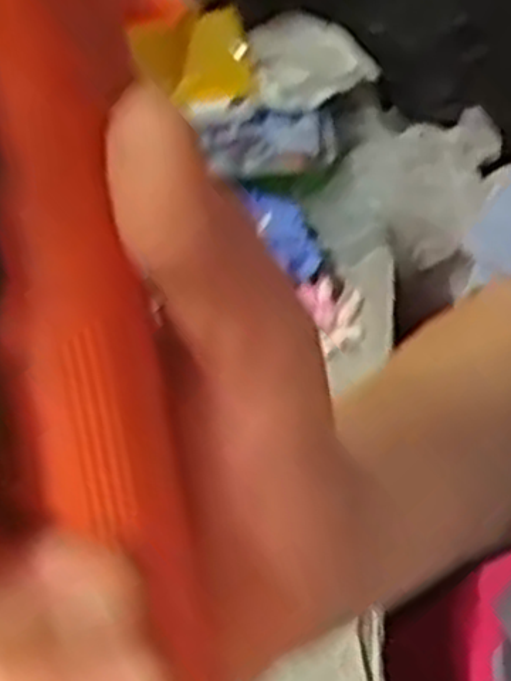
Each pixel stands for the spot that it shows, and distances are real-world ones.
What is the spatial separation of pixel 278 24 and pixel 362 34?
5.7 centimetres

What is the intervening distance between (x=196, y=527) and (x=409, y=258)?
476 mm

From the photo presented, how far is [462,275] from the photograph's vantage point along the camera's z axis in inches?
28.48

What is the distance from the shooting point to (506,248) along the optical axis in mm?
369

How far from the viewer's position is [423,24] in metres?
0.714

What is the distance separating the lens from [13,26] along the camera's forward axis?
0.164 m

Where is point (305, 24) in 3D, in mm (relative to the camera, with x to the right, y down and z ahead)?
(34, -205, 711)

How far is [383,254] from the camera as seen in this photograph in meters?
0.603

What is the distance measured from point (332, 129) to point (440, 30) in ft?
0.386

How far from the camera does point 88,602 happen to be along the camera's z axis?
0.534ft

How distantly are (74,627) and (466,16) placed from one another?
25.24 inches

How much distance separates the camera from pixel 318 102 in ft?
2.239

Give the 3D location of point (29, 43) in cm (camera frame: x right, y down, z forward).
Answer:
(-3.4, -4.5, 16.7)

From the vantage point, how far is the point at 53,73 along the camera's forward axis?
0.173 metres

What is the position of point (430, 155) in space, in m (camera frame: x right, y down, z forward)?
(0.115, -0.119, 0.690)

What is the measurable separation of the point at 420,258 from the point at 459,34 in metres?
0.177

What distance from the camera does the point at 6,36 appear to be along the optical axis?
16.3 cm
